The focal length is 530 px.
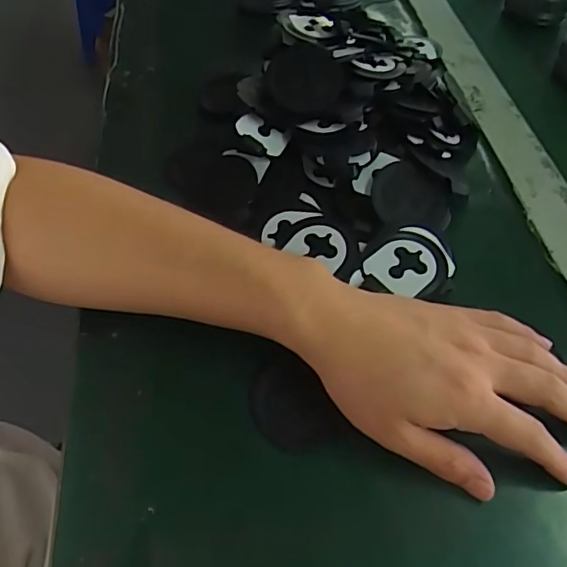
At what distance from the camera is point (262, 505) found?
0.985ft

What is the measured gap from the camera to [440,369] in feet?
0.925

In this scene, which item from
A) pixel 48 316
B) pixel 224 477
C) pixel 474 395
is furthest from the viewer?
pixel 48 316

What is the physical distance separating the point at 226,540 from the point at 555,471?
18.2 cm

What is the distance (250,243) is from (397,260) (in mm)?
113

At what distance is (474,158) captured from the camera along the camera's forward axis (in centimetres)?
46.5

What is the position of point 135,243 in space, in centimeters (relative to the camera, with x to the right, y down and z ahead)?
(-8.9, -2.4, 32.2)

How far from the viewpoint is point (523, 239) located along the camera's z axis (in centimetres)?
40.7

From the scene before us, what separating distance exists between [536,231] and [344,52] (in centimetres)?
21.4

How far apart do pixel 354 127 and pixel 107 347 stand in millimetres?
248

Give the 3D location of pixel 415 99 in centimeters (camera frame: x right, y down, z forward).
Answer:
(11.1, -15.5, 44.2)

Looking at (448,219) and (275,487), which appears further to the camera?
(448,219)

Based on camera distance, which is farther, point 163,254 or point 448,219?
point 448,219

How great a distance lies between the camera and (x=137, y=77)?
0.522 meters

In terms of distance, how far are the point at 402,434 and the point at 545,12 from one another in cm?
56.8

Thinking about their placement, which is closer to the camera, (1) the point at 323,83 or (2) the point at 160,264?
(2) the point at 160,264

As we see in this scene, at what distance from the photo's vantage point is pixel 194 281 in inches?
12.52

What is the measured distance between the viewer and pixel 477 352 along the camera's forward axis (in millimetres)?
297

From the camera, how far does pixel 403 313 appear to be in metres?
0.307

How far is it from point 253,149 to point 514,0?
1.440ft

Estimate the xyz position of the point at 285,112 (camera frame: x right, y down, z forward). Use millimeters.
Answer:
(1, -136, 419)

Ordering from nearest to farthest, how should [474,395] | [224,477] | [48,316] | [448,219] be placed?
[474,395] < [224,477] < [48,316] < [448,219]

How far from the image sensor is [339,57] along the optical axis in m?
0.436
